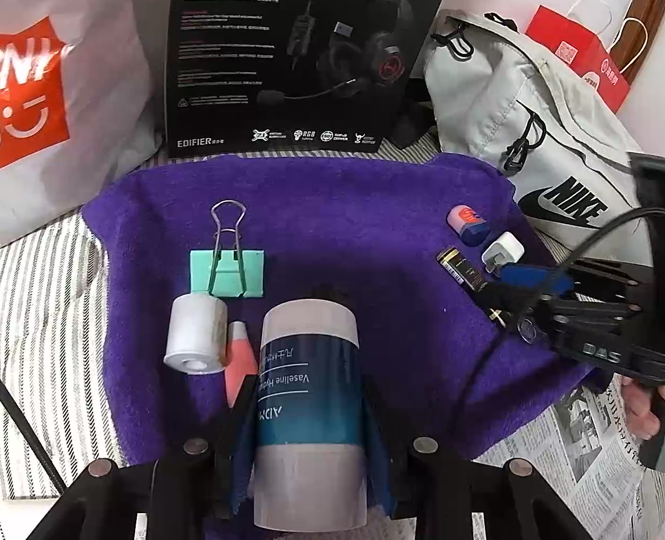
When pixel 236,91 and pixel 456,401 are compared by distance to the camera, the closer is pixel 456,401.
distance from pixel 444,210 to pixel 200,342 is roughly 9.2 inches
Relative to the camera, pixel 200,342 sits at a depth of 5.1 inches.
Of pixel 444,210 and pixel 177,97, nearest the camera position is pixel 177,97.
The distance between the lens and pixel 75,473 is 3.8 inches.
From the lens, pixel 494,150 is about 11.1 inches away.
